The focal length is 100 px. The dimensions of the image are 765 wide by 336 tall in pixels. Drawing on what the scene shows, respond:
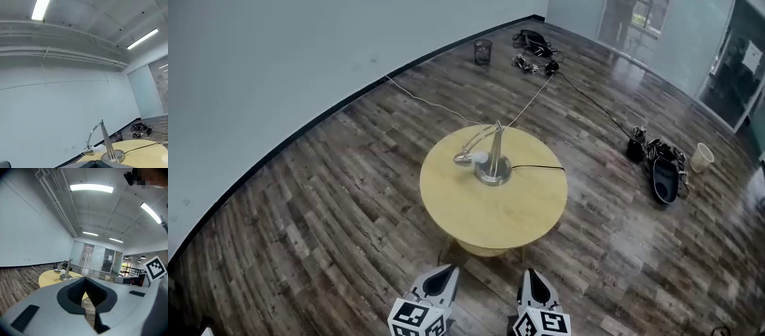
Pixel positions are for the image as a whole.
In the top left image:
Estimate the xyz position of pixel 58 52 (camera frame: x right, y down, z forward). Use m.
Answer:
(-0.687, -0.884, 2.789)

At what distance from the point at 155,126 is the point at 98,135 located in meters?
1.909

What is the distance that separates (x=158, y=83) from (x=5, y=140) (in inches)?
211.35

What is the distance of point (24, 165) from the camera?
4.871 feet

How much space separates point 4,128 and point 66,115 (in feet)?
5.088

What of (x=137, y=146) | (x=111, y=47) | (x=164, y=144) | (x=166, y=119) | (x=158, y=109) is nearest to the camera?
(x=137, y=146)

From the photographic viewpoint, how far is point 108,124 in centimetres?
309.8

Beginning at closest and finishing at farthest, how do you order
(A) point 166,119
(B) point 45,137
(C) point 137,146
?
(C) point 137,146 → (B) point 45,137 → (A) point 166,119

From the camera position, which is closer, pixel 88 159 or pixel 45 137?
pixel 88 159

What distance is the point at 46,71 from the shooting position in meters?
2.898

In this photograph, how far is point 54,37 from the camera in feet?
9.096

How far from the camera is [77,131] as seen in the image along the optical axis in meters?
2.477

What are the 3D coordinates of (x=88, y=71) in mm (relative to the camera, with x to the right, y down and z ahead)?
(155, -479, 3790)

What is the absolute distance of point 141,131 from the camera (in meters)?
2.443

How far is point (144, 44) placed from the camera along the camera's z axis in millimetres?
4026

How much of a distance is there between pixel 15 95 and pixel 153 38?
5.302m

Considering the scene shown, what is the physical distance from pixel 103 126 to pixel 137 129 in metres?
2.973

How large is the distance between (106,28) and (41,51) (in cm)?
249.6

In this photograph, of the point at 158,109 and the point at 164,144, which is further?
the point at 158,109

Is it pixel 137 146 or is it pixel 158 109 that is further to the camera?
pixel 158 109

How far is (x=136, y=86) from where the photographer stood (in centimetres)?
438.2

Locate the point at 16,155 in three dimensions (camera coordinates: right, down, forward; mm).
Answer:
(-1510, 1384, 1527)

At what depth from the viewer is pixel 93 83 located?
143.18 inches
